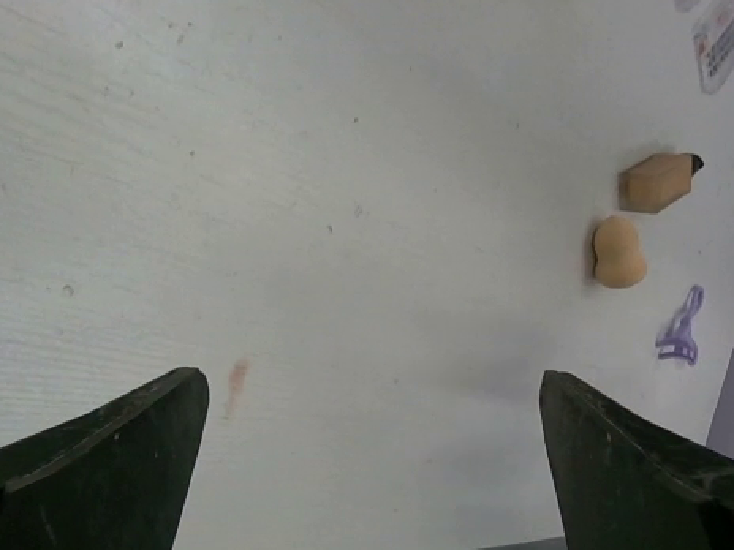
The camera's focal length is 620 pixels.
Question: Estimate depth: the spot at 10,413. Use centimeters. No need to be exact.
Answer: The camera is separated from the spot at 10,413 by 23 centimeters.

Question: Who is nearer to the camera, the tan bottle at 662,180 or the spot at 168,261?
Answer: Of the tan bottle at 662,180 and the spot at 168,261, the lower depth value goes to the spot at 168,261.

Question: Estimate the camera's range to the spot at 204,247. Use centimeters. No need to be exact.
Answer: Measured from the camera, the spot at 204,247 is 27 centimeters away.

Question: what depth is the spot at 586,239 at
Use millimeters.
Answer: From where the picture was taken, the spot at 586,239 is about 476 millimeters away.

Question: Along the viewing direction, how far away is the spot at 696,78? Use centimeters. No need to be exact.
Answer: From the viewpoint of this photo, the spot at 696,78 is 55 centimeters away.

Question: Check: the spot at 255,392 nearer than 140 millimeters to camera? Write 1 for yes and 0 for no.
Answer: 0

